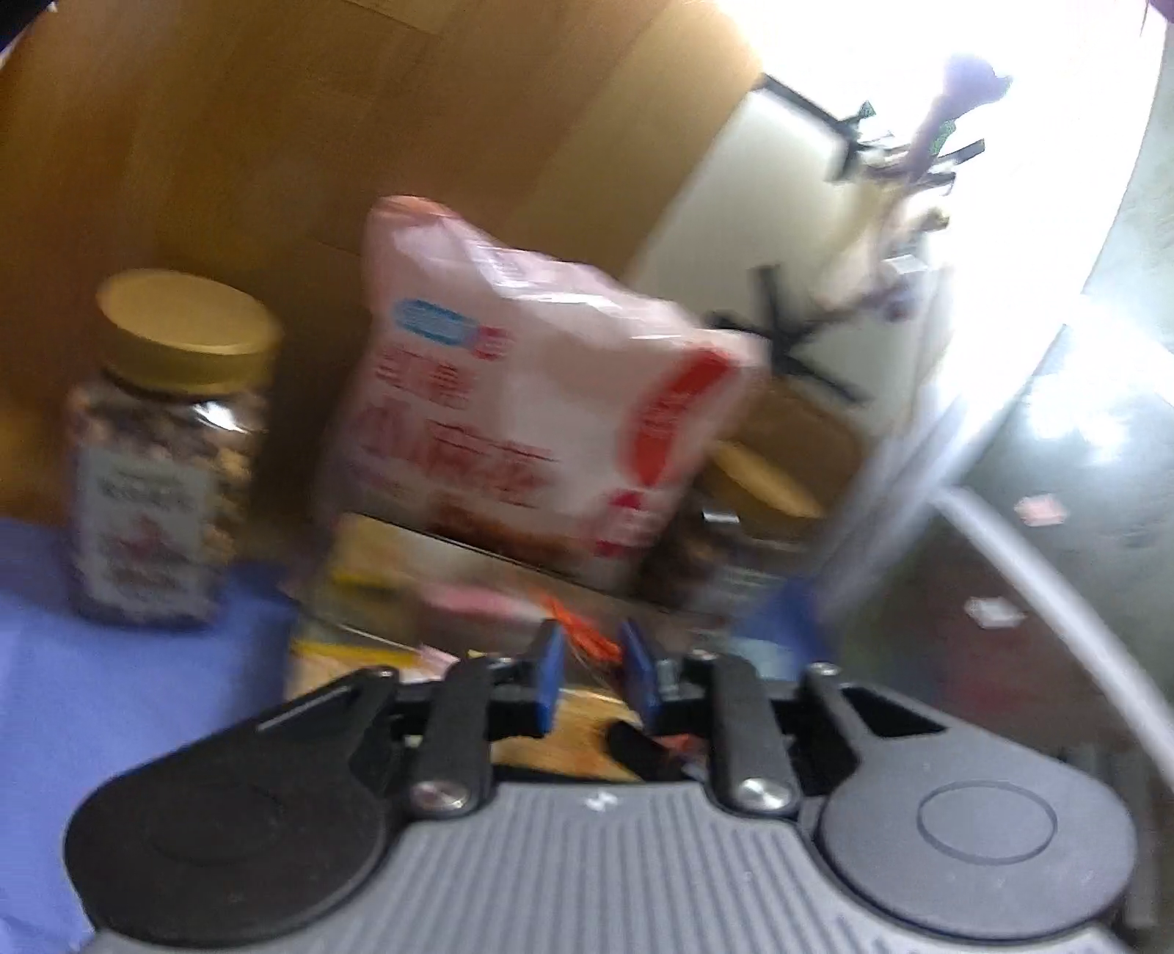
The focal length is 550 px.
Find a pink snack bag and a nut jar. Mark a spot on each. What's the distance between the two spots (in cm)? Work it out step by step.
Pink snack bag: pixel (536, 412), depth ≈ 26.0 cm
Nut jar: pixel (165, 432), depth ≈ 16.4 cm
Gap across the image ≈ 14.1 cm
Depth gap = 26.0 - 16.4 = 9.6 cm
Total distance = √(gap across the image² + depth gap²) = √(14.1² + 9.6²) = 17.1 cm
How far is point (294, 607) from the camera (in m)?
0.277
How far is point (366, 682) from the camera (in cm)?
8.7
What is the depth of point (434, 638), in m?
0.213
